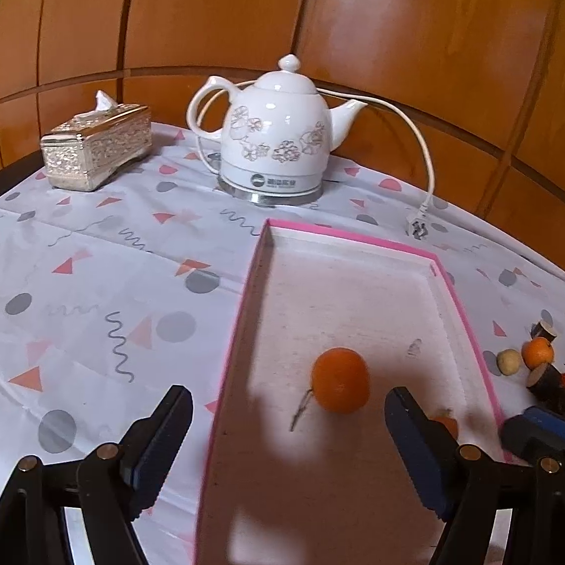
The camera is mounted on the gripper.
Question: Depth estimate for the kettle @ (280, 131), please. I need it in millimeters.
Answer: The kettle @ (280, 131) appears at a camera distance of 313 millimeters.

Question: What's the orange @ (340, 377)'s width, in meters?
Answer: The orange @ (340, 377) measures 0.034 meters across.

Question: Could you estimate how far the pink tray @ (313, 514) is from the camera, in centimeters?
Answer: Along the camera's viewing axis, the pink tray @ (313, 514) is 13.9 centimeters out.

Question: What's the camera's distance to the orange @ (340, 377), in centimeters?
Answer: Along the camera's viewing axis, the orange @ (340, 377) is 16.9 centimeters out.

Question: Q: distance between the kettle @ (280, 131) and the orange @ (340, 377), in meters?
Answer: Measured in 3D, the distance from the kettle @ (280, 131) to the orange @ (340, 377) is 0.285 meters.

